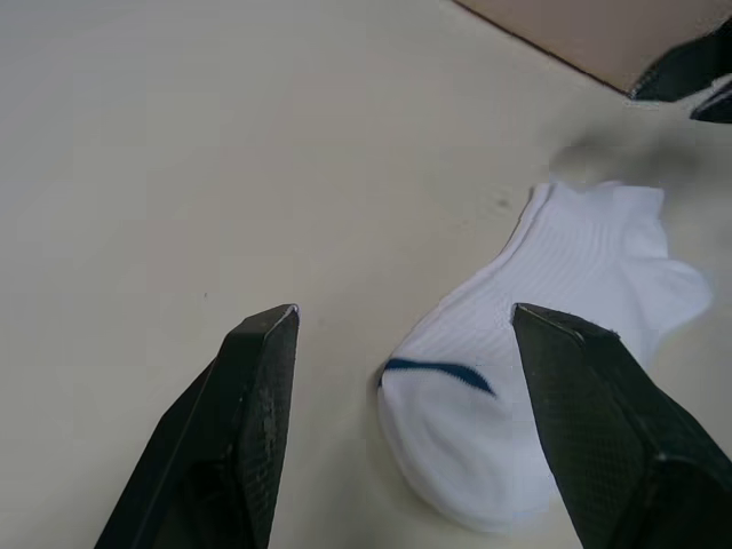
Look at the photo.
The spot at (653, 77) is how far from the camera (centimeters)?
approx. 25.0 cm

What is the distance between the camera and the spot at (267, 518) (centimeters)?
approx. 6.9 cm

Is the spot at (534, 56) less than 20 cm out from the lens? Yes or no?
no

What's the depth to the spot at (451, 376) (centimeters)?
approx. 17.6 cm

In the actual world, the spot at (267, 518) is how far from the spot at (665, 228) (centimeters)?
approx. 30.1 cm

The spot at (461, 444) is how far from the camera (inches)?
approx. 6.2 in

